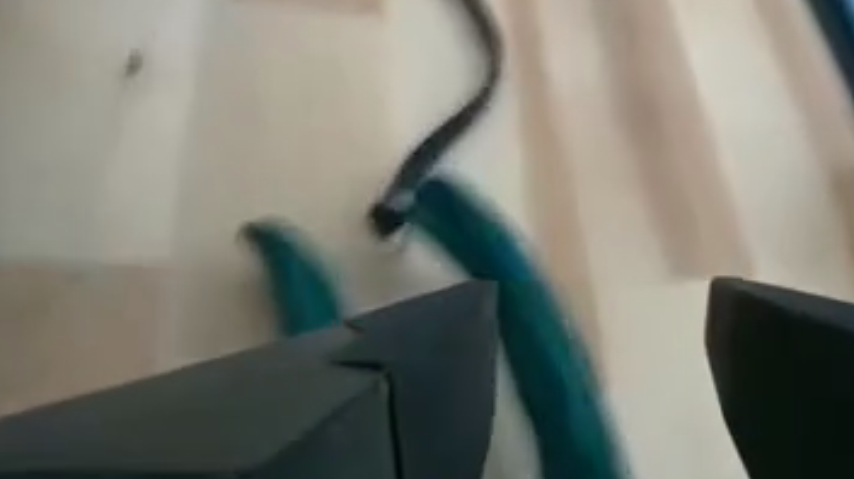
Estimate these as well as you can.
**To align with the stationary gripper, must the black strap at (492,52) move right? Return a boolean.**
True

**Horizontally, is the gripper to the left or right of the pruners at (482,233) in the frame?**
right

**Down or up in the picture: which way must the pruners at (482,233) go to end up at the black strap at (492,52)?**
up

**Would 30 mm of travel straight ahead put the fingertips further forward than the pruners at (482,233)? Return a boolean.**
False

